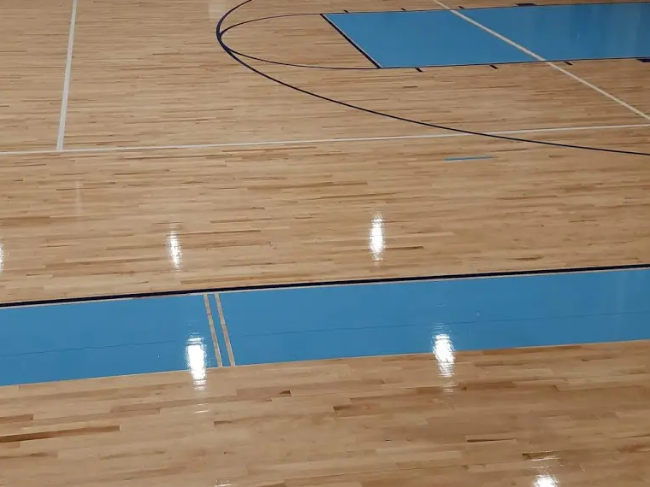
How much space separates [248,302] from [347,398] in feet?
3.23

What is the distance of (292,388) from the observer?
14.1 feet

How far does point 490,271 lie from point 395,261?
0.55m

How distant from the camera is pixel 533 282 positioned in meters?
5.32

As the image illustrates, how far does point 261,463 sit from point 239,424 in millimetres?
285

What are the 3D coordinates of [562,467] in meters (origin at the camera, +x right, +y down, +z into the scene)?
(0.96, 0.91, 3.87)

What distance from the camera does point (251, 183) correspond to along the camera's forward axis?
6.54 meters

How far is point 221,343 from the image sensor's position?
4618mm

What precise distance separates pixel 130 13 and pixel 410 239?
7.11 metres

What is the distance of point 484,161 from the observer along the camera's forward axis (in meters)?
7.04

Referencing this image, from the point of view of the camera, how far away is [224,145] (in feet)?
23.7

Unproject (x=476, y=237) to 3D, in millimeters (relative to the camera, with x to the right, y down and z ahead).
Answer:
(948, -43, 5844)

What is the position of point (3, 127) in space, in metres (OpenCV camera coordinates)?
(-2.66, -0.96, 7.43)

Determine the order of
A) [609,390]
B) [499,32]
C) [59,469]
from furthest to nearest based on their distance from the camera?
1. [499,32]
2. [609,390]
3. [59,469]

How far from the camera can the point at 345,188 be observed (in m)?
6.51

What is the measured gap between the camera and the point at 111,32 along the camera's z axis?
34.5 feet

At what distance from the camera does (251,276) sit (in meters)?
5.26

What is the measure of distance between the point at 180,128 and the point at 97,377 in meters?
3.62

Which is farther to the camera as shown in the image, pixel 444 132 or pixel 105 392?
pixel 444 132

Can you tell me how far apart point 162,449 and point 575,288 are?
2.59 metres

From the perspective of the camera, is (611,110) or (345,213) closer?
(345,213)

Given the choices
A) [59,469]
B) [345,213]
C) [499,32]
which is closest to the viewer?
[59,469]

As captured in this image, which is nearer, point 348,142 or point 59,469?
point 59,469
